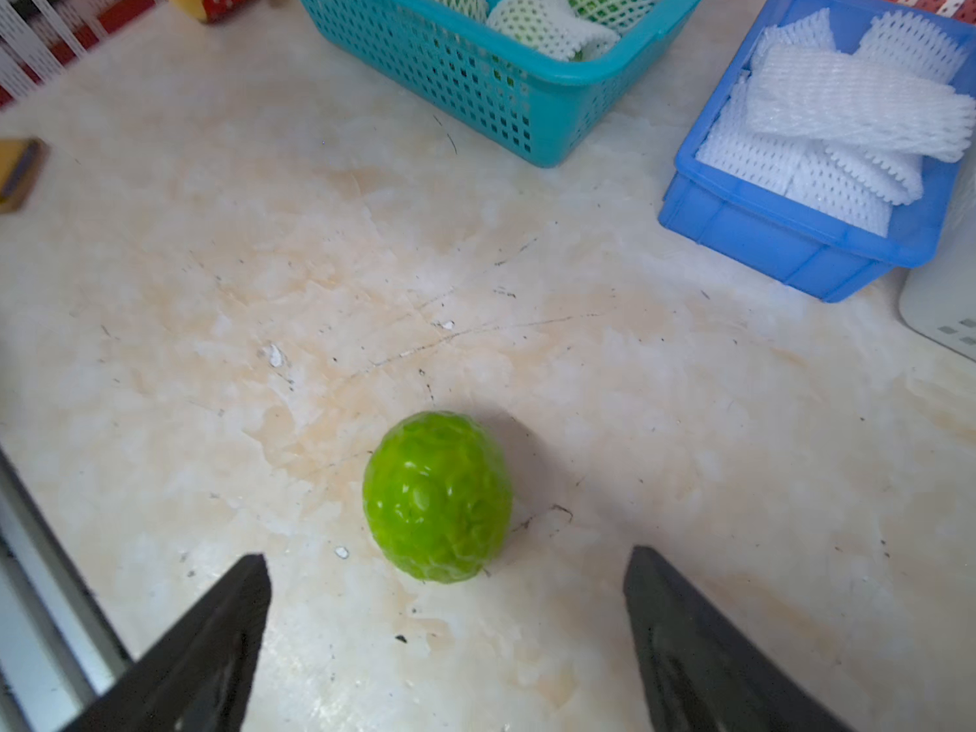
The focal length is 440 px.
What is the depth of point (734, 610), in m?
0.219
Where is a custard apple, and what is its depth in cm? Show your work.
Pixel: (439, 495)
Opposite edges: (362, 497), (512, 497)
Apparent size = 512 - 362 = 150 px
Actual size ≈ 7.3 cm
Distance = focal length · actual size / apparent size = 440 · 7.3 / 150 = 21.4 cm
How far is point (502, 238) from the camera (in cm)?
32.2
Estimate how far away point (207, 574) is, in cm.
24.7
